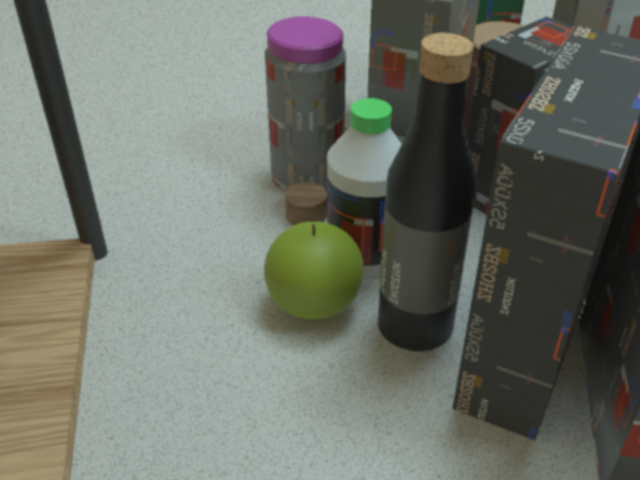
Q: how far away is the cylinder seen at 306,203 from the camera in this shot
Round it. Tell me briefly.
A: Estimated at 66 cm.
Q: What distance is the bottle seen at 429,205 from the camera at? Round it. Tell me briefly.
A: It's about 47 cm away.
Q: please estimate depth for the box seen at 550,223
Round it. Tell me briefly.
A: Roughly 39 cm.
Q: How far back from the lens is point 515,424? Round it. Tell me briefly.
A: 49 cm from the camera.
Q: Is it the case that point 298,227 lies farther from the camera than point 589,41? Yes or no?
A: Yes.
